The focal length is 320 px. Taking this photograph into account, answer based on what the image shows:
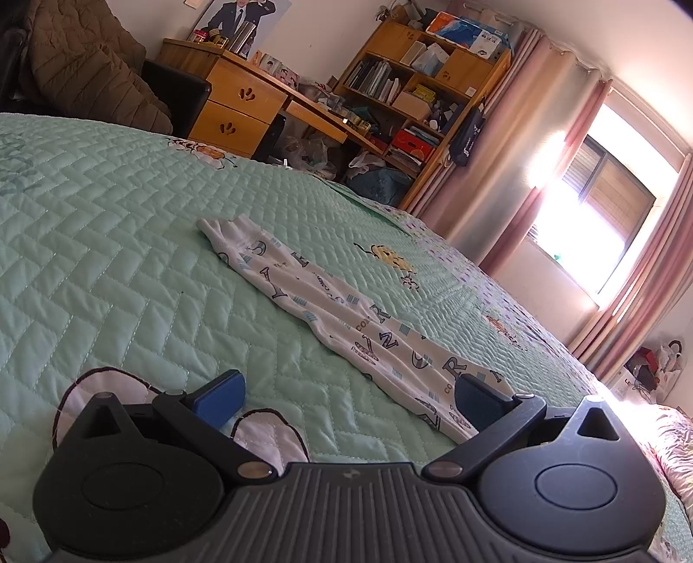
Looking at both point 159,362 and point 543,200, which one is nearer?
point 159,362

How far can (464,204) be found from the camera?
6.816ft

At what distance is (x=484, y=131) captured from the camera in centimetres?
195.1

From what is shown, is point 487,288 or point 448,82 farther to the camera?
point 448,82

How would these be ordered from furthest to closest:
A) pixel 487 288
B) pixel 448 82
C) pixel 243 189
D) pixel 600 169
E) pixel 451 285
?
pixel 600 169, pixel 448 82, pixel 487 288, pixel 451 285, pixel 243 189

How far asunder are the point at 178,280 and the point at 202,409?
0.093m

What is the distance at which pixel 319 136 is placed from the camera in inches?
76.18

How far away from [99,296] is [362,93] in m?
2.372

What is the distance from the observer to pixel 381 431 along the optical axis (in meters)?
0.163

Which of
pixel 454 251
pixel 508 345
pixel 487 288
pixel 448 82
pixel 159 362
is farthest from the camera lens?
pixel 448 82

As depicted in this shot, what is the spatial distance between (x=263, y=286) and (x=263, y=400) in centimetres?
9.0

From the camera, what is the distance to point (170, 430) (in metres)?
0.076

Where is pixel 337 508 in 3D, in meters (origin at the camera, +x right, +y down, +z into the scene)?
(-0.002, 0.038, 0.051)

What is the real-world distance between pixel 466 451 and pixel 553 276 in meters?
2.510

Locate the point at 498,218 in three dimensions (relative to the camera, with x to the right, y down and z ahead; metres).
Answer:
(1.030, -0.566, 2.045)

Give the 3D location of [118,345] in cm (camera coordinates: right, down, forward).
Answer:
(-9.4, 1.8, 10.6)

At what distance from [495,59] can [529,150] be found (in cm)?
71.2

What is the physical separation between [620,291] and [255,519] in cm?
269.1

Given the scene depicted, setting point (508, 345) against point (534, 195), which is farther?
point (534, 195)

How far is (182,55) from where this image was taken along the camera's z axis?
865mm

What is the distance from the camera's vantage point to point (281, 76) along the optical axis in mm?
1586

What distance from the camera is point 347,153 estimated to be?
2085 mm

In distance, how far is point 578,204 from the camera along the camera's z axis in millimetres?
2377
